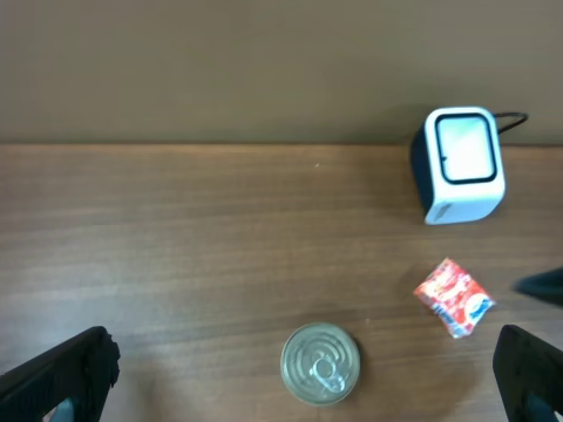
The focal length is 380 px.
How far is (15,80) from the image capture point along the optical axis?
411 mm

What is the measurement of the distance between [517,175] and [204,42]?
0.436 metres

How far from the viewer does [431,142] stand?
424 millimetres

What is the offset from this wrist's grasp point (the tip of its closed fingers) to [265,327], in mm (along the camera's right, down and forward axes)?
(-21, 90, 310)

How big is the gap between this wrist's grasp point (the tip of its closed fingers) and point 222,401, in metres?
0.324

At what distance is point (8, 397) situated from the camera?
0.066 meters

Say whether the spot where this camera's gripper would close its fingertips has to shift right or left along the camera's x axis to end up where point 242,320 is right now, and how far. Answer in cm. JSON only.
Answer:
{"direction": "left", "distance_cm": 4.6}

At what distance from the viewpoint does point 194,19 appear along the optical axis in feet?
1.160

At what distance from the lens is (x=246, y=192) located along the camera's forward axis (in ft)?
1.554

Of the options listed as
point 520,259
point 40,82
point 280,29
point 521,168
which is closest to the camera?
point 280,29

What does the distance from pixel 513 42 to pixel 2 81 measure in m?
0.536

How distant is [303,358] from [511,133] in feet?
1.401

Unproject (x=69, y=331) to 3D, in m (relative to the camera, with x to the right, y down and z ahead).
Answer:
(-0.214, 0.122, 0.398)

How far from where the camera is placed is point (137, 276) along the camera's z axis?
0.425 meters

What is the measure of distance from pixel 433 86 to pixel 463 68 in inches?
1.49

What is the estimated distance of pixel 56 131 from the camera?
484 mm

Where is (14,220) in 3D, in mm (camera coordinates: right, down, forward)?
(-301, 11, 447)

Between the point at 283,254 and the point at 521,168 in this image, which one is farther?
the point at 521,168

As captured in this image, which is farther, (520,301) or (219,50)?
(520,301)

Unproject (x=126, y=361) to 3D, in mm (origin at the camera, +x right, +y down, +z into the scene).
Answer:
(-154, 150, 387)

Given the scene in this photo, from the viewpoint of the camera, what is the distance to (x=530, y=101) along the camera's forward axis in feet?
1.530

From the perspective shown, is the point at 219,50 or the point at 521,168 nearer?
the point at 219,50

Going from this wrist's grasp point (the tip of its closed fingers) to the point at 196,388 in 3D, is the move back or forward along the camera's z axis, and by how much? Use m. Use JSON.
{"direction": "forward", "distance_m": 0.283}

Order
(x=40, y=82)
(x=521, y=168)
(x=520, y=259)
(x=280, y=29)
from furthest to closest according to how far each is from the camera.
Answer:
1. (x=521, y=168)
2. (x=520, y=259)
3. (x=40, y=82)
4. (x=280, y=29)

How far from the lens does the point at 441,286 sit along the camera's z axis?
39.6cm

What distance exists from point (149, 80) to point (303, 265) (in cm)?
26.3

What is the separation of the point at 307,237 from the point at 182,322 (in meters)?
0.167
